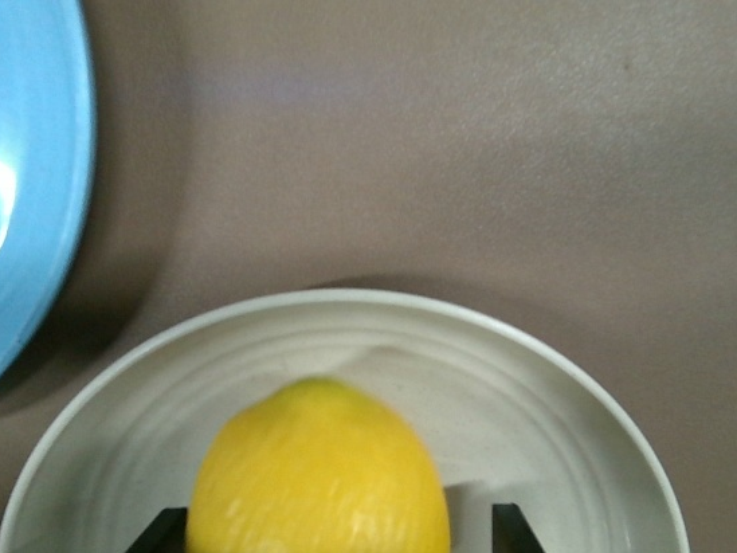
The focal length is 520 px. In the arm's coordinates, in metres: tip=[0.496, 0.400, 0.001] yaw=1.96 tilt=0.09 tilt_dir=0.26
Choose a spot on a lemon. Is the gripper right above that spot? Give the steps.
Lemon: pixel (318, 518)
Where the gripper would land: (343, 513)
Error right in the picture ≈ -0.004 m
Error up in the picture ≈ 0.018 m
Picture right, in the arm's axes = (cos(yaw), sin(yaw)) = (cos(1.96), sin(1.96)) = (-0.379, 0.925)
Picture up, in the arm's axes = (-sin(yaw), cos(yaw)) = (-0.925, -0.379)
Move = error right × picture right + error up × picture up = -0.004 × (-0.379, 0.925) + 0.018 × (-0.925, -0.379) = (-0.015, -0.011) m
Target = tip + move = (0.496, 0.400) + (-0.015, -0.011) = (0.481, 0.389) m
Distance to move = √((-0.015)² + (-0.011)²) = 0.019 m
Lined up (within 0.02 m)? 0.019 < 0.02, so yes
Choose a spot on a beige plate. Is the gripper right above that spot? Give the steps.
Beige plate: pixel (561, 401)
Where the gripper would land: (343, 513)
Error right in the picture ≈ 0.070 m
Error up in the picture ≈ 0.033 m
Picture right, in the arm's axes = (cos(yaw), sin(yaw)) = (cos(1.96), sin(1.96)) = (-0.379, 0.925)
Picture up, in the arm's axes = (-sin(yaw), cos(yaw)) = (-0.925, -0.379)
Move = error right × picture right + error up × picture up = 0.070 × (-0.379, 0.925) + 0.033 × (-0.925, -0.379) = (-0.057, 0.052) m
Target = tip + move = (0.496, 0.400) + (-0.057, 0.052) = (0.439, 0.452) m
Distance to move = √((-0.057)² + 0.052²) = 0.077 m
Lined up (within 0.02 m)? 0.077 ≥ 0.02, so no
